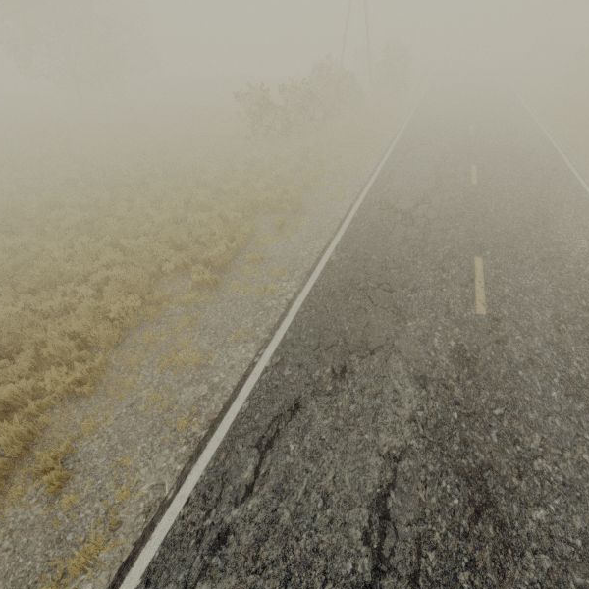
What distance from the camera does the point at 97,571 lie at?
11.9 feet

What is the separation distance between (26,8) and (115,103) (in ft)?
25.8

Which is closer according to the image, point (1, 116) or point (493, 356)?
point (493, 356)

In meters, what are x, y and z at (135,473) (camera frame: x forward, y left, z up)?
(4.50, 2.31, -2.61)

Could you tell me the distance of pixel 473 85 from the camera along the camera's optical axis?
29.8 metres

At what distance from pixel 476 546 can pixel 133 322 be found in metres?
6.83

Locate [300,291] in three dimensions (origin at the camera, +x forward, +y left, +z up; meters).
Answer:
(7.42, -0.14, 0.08)

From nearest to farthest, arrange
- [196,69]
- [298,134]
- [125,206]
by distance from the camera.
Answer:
[125,206] → [298,134] → [196,69]

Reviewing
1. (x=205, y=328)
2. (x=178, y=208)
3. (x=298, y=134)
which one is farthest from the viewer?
(x=298, y=134)

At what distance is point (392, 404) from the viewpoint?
4.96 metres

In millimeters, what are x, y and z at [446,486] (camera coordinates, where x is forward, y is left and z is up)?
(4059, -1934, -2455)

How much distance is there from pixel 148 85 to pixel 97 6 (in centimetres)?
960

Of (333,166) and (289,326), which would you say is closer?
(289,326)

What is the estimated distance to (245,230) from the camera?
9.42 metres

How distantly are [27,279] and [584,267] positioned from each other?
1375cm

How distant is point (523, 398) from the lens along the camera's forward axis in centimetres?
500

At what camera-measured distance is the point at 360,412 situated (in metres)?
4.89

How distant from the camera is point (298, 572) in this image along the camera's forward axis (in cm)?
345

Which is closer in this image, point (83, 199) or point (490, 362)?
point (490, 362)

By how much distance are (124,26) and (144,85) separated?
590 centimetres

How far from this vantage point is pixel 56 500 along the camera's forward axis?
4.25m

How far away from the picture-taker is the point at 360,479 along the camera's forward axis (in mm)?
4149
